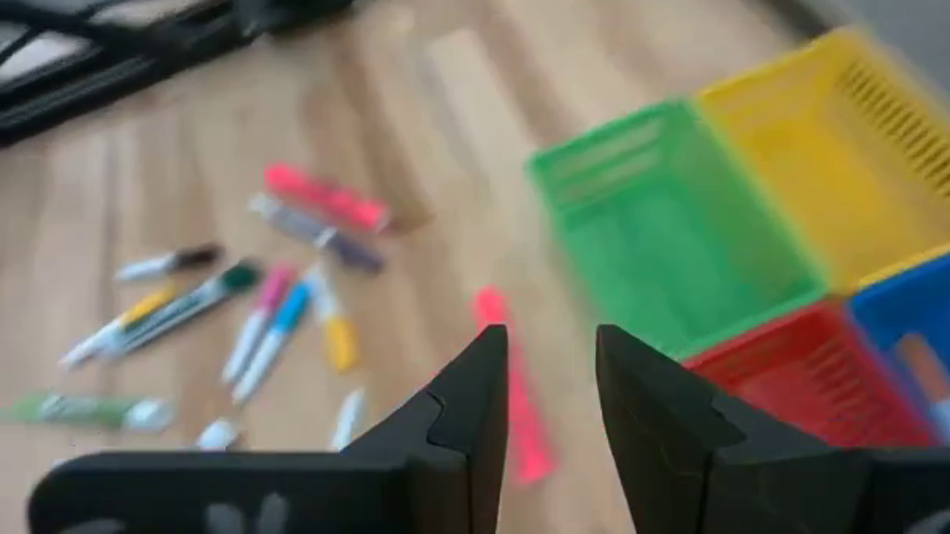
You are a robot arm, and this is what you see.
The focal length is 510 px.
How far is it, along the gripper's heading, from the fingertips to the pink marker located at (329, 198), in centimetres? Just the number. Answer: 29.1
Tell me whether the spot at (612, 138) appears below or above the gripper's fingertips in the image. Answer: above
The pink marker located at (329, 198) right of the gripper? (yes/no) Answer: no
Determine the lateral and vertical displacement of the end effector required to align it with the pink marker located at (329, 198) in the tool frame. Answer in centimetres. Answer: left: 14.7 and down: 4.2
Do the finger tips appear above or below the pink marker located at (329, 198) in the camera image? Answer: below
